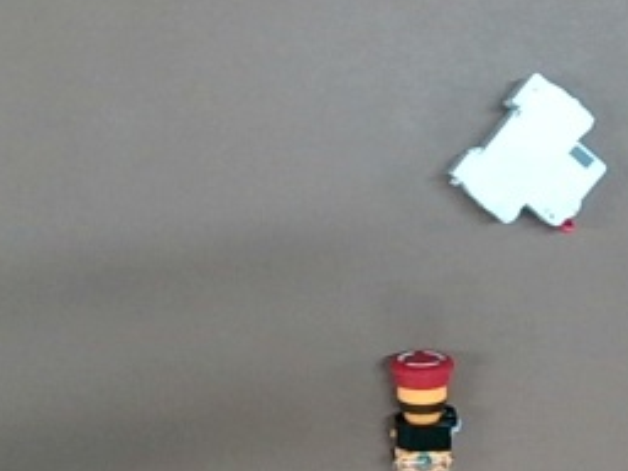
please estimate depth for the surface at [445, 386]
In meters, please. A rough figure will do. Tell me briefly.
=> The distance from the camera to the surface at [445, 386] is 0.54 meters.
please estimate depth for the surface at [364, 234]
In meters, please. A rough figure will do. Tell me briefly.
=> The distance from the camera to the surface at [364, 234] is 0.56 meters.
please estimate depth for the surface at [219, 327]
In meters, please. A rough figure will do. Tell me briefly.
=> The distance from the camera to the surface at [219, 327] is 0.57 meters.
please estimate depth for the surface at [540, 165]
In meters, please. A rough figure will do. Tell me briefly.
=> The distance from the camera to the surface at [540, 165] is 0.52 meters.
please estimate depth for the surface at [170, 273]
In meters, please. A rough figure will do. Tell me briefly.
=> The distance from the camera to the surface at [170, 273] is 0.57 meters.
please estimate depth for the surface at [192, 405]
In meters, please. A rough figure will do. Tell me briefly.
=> The distance from the camera to the surface at [192, 405] is 0.58 meters.
